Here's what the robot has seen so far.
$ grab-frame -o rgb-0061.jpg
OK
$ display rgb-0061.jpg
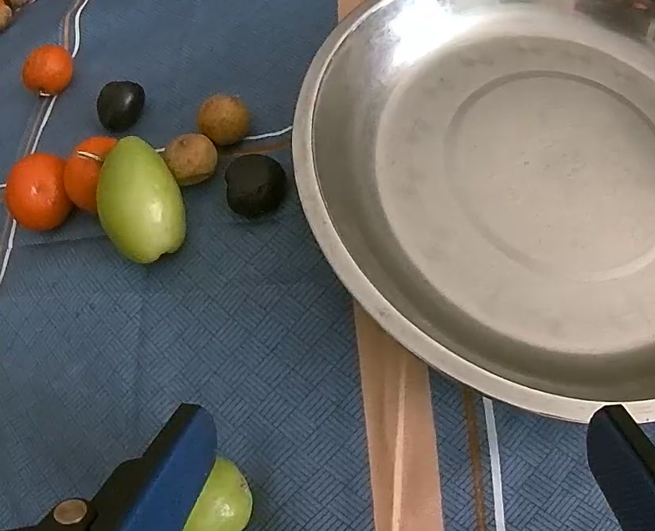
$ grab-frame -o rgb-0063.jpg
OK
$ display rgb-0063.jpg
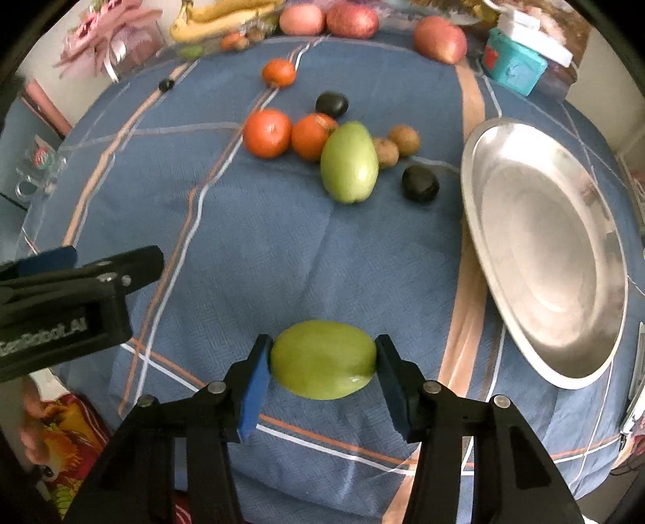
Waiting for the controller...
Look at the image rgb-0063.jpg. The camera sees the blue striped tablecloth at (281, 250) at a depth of 16 centimetres.
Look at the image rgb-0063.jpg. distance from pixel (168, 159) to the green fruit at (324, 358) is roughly 24 centimetres
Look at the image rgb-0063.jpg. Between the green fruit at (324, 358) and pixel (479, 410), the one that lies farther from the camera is the green fruit at (324, 358).
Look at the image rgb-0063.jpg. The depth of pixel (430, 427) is 6 centimetres.
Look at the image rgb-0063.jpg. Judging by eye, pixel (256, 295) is 15 centimetres from the camera.
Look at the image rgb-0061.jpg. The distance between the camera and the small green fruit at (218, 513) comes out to 14 centimetres.
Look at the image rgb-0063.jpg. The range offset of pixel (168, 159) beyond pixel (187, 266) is 3 centimetres.
